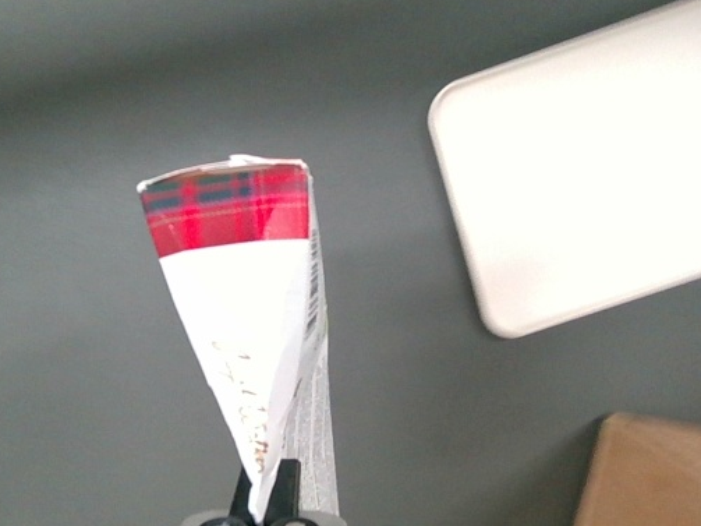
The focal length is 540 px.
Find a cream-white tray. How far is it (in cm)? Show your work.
Position in the image: (609, 149)
Endpoints: (579, 37), (661, 291)
Apparent size = √((661 − 579)² + (291 − 37)²) = 267 px
Real size ≈ 27.2 cm
Depth = focal length × real size ÷ apparent size = 540 × 27.2 ÷ 267 = 55.0 cm
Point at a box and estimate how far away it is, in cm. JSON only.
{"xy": [240, 275], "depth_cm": 14.3}
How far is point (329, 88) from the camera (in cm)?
53.0
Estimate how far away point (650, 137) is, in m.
0.541
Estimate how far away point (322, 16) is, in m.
0.518
